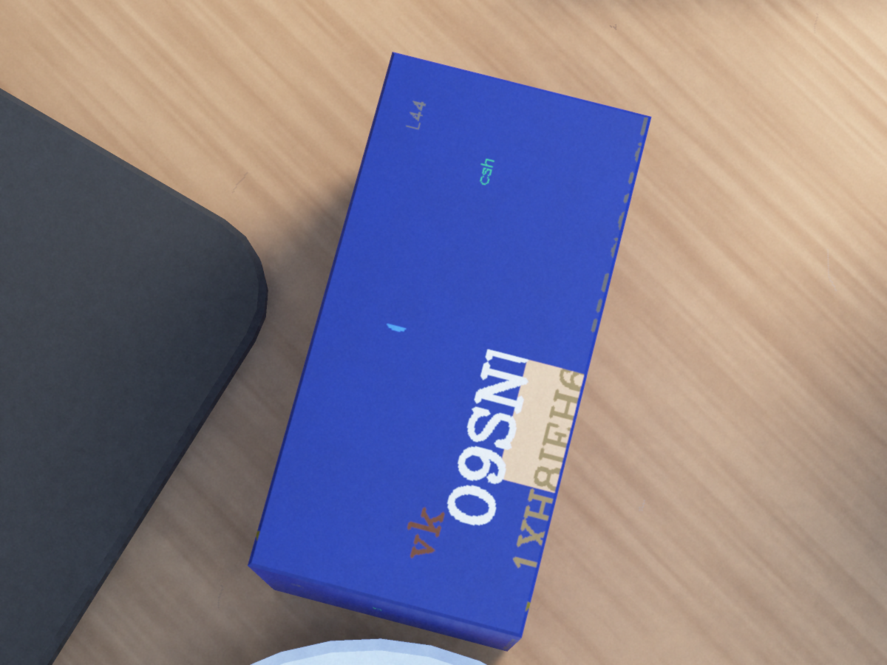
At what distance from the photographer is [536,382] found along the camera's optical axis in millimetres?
456

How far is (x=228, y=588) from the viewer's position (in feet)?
1.727

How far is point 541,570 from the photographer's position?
0.528 metres

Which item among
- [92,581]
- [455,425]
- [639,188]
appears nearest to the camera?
[455,425]

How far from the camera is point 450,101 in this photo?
0.471m

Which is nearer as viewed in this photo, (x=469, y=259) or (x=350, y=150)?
(x=469, y=259)

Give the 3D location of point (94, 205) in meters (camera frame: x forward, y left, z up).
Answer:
(0.539, 0.100, 0.037)

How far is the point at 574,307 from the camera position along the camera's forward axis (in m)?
0.460

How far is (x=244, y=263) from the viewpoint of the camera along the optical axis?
21.08 inches

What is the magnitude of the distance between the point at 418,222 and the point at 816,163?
0.149m

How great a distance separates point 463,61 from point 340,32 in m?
0.038

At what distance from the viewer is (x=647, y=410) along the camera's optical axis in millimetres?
538

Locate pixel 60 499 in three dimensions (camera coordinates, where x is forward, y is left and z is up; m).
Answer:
(0.521, 0.107, -0.047)

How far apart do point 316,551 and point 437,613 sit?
0.032 meters

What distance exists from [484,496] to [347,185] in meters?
0.136

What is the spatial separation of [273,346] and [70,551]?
0.081 m

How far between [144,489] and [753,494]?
17.2cm

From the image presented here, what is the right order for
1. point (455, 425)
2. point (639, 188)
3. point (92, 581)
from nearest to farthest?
point (455, 425) < point (92, 581) < point (639, 188)

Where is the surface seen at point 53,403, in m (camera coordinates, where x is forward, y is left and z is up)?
(0.527, 0.110, -0.020)

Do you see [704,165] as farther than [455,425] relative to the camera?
Yes

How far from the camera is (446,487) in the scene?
45.1 centimetres

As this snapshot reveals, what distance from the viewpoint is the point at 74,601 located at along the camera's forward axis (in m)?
0.515

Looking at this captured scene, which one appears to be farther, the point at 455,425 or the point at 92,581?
the point at 92,581
